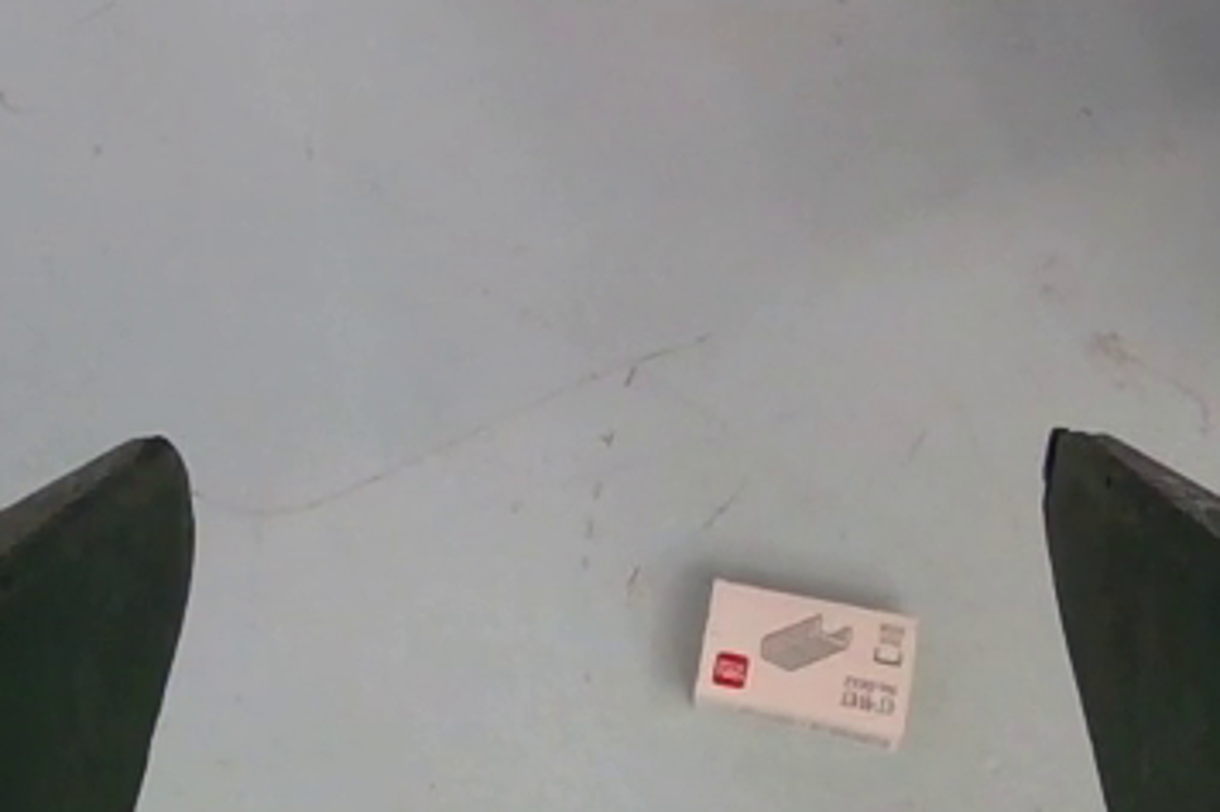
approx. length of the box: 2.1 inches
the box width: 1.2 inches
